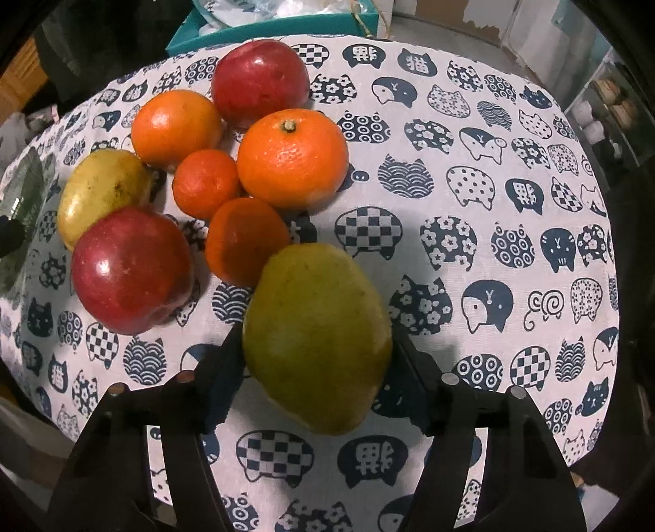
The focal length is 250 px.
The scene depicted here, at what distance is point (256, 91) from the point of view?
12.6 centimetres

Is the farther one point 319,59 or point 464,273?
point 319,59

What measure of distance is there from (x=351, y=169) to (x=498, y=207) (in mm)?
113

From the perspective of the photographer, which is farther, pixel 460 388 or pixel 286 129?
pixel 286 129

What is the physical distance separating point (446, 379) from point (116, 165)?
201 mm

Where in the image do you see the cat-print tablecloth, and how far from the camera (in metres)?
[471, 197], 0.151 metres

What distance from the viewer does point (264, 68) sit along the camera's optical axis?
4.60 inches

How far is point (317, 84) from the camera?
17.5 cm

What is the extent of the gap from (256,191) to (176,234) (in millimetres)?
47

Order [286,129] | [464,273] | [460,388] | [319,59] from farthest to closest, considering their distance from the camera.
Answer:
[319,59] > [464,273] > [286,129] > [460,388]

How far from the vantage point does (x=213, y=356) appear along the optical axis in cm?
8.4

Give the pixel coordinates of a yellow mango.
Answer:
[102,192]

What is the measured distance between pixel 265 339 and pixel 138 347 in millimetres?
113

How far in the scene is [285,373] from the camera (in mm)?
82

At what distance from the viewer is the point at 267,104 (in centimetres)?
13.6

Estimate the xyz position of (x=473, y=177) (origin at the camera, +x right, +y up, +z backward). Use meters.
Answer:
(0.116, 0.065, -0.154)

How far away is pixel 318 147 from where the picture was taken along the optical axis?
0.11 meters

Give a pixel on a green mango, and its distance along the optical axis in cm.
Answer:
(317, 336), 8.2 cm

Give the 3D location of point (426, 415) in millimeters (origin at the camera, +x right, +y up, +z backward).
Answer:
(33, -45, -61)

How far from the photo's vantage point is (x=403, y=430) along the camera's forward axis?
112mm
